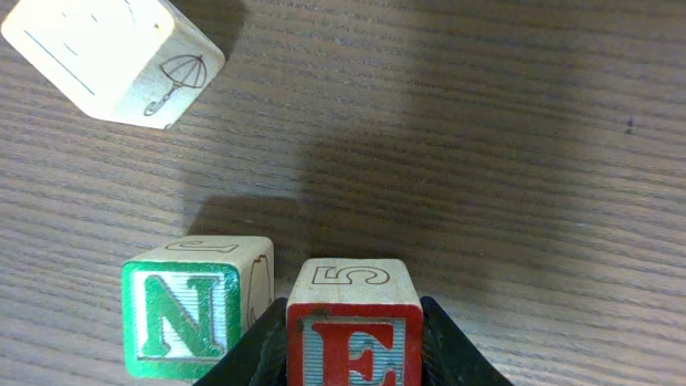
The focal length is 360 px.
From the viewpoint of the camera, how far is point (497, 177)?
0.106 metres

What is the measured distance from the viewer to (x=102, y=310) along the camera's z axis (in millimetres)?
119

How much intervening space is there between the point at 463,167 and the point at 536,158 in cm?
2.1

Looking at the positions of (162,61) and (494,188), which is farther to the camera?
(494,188)

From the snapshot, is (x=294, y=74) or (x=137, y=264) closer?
(x=137, y=264)

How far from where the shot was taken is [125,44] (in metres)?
0.080

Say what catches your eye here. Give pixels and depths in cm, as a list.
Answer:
- pale cube [114, 49]: 8.1 cm

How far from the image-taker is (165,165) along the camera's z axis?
11.3 cm

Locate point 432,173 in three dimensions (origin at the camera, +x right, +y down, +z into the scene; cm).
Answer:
(2.7, -0.6, 10.8)

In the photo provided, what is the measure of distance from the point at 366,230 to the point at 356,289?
0.030 m

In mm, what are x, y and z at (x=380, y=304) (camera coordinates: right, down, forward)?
(8, 23, 75)

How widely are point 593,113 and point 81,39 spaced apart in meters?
0.135

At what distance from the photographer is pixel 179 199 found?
0.114 meters

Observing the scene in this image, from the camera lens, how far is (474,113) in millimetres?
105

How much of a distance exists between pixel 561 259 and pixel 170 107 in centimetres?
12.4

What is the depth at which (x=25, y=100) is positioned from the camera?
114mm

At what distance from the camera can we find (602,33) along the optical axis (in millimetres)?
101
